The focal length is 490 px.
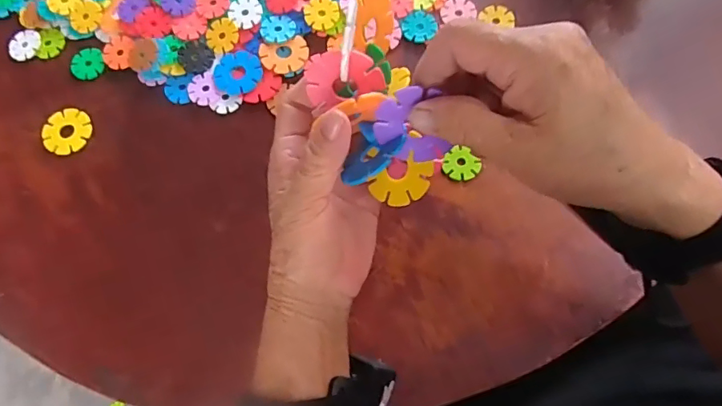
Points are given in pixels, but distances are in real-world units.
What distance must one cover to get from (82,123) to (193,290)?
185 mm

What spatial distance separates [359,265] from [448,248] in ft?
0.375

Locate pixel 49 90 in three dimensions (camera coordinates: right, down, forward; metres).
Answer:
(-0.284, -0.103, 0.429)

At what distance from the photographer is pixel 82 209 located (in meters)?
0.389

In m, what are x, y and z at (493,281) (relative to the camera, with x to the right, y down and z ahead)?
(0.099, 0.060, 0.370)

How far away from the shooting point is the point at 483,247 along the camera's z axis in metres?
0.380

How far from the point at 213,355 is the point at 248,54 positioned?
25.9cm

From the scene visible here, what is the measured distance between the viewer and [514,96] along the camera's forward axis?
215 millimetres

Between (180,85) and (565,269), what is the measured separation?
1.162ft

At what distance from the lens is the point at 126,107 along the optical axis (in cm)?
42.4

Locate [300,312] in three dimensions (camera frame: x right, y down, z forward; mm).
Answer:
(-33, 60, 262)

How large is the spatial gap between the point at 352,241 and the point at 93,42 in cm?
33.5

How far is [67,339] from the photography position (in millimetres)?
354

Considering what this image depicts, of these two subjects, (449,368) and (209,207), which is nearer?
(449,368)

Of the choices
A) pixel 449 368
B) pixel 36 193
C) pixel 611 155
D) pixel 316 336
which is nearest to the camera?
pixel 611 155

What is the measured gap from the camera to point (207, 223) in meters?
0.392

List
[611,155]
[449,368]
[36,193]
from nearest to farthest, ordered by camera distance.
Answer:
[611,155]
[449,368]
[36,193]

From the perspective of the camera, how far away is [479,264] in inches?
14.76

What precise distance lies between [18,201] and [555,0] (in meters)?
0.496

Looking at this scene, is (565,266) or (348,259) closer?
(348,259)

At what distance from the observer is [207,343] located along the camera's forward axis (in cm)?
36.1

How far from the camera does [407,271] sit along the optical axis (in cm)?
37.4
